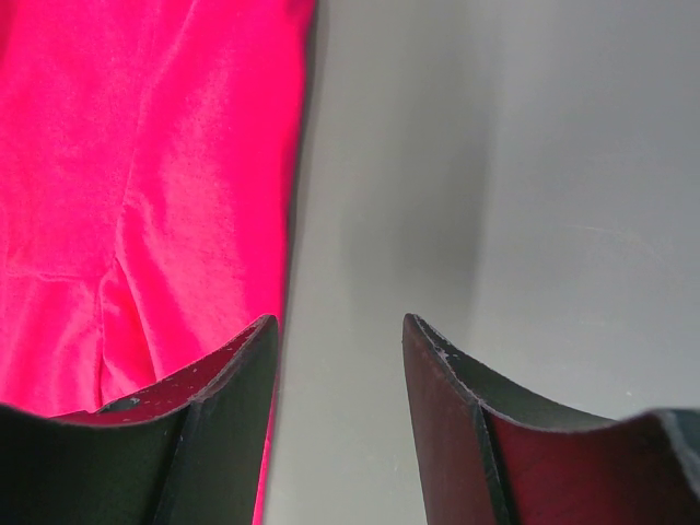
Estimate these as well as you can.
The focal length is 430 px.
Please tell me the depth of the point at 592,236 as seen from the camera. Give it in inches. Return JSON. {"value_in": 6.3}
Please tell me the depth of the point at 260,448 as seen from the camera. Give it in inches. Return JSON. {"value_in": 4.7}
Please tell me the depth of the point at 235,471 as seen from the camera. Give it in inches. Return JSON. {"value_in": 3.6}
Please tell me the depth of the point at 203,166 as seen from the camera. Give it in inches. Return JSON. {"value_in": 7.4}
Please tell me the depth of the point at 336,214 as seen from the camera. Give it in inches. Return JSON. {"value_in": 7.4}
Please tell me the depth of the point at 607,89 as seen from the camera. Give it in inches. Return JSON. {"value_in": 5.8}
